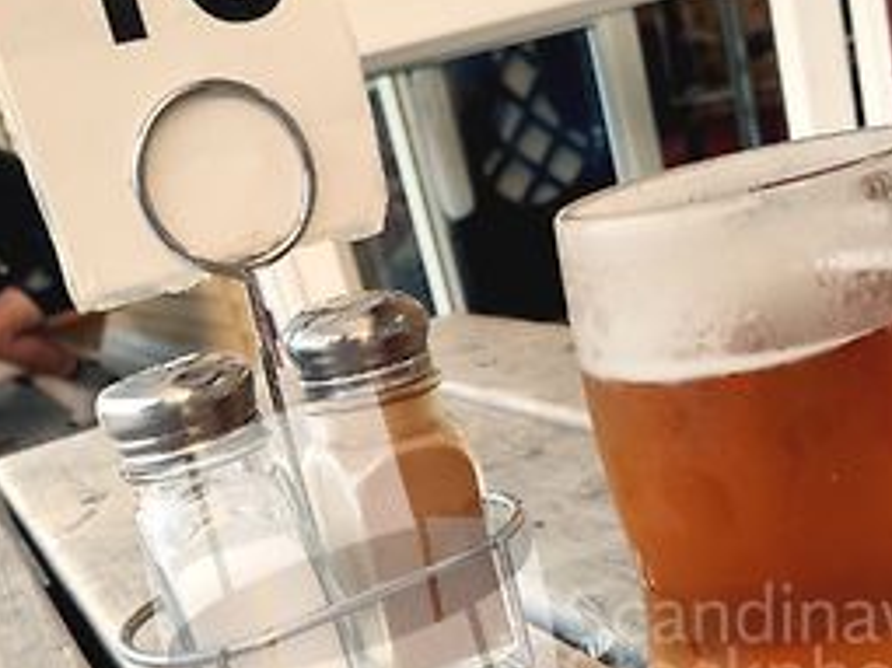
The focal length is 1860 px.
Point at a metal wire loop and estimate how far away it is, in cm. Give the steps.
Pixel: (295, 138)
Edge pixels: (183, 85), (267, 264)
Apparent size = sqrt((267 - 183)^2 + (264 - 85)^2) = 198 px
Physical size: about 5.0 cm
Depth = focal length * physical size / apparent size = 1860 * 5.0 / 198 = 47.0 cm
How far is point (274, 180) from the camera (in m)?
0.474
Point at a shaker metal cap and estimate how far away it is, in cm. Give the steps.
Pixel: (176, 407)
Edge pixels: (110, 435), (253, 379)
Apparent size = sqrt((253 - 110)^2 + (435 - 379)^2) = 154 px
Physical size: about 3.5 cm
Depth = focal length * physical size / apparent size = 1860 * 3.5 / 154 = 42.3 cm
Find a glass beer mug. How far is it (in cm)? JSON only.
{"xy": [809, 438], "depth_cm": 36.3}
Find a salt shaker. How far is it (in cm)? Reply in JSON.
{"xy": [232, 550], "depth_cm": 44.1}
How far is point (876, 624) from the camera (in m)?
0.375
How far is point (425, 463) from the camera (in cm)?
45.0
